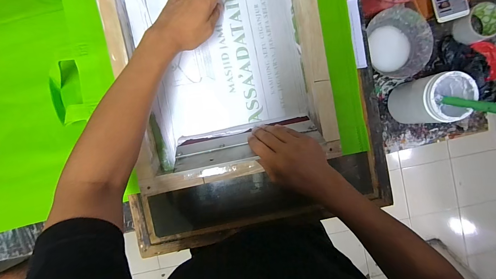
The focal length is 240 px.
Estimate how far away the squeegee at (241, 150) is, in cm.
41.0
